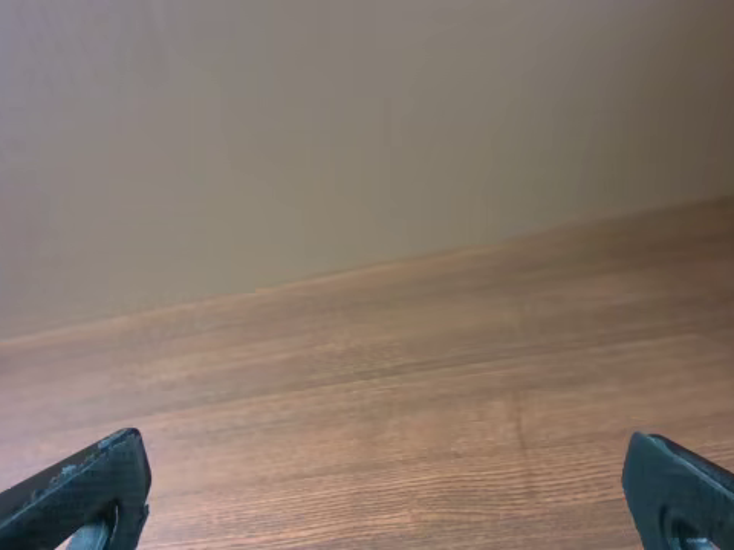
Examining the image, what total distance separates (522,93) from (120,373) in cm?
52.9

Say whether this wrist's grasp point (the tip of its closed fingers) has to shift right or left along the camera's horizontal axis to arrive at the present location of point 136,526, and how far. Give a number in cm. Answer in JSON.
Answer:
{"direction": "left", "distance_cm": 4.8}

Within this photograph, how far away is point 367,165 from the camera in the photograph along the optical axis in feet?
1.90

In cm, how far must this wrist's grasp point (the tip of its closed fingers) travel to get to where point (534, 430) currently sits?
27.2

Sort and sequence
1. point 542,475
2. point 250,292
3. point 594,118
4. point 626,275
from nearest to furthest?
point 542,475, point 626,275, point 594,118, point 250,292

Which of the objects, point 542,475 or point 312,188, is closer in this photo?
point 542,475

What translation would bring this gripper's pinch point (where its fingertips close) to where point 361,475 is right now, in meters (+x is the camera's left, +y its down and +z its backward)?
(0.009, 0.101, -0.241)

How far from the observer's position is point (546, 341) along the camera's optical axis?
41.5cm

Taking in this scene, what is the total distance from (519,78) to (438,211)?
174 mm

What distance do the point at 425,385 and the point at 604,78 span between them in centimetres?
39.0

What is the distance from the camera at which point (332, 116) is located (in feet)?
1.82

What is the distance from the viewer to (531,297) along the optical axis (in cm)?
48.2

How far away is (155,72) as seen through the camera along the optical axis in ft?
1.76

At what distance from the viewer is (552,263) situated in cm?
53.2

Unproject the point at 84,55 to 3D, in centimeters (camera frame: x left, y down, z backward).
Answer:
(29.3, -22.9, -53.1)

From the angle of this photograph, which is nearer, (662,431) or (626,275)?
(662,431)

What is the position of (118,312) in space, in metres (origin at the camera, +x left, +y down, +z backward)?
(0.332, 0.050, -0.683)

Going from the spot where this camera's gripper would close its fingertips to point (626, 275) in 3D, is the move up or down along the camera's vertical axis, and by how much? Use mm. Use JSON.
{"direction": "up", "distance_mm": 34}

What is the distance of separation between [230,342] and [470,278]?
27.0 centimetres

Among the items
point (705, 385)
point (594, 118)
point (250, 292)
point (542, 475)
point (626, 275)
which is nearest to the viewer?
point (542, 475)

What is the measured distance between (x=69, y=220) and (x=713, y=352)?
2.262 feet

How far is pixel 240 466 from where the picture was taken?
372 millimetres

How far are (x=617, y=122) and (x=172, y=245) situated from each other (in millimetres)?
551

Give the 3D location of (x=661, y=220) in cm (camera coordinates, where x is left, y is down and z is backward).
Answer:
(-34.7, -6.4, -56.1)

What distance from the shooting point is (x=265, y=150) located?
0.57 metres

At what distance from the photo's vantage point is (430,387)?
0.40m

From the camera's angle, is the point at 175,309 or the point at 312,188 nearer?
the point at 312,188
